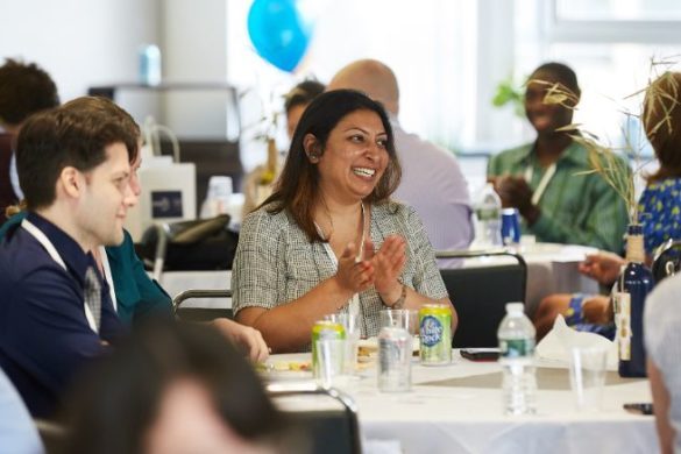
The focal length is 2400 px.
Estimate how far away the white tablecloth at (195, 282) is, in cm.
946.6
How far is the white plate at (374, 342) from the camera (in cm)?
562.8
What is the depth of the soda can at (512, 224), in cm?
997.0
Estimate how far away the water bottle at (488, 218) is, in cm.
1047.4
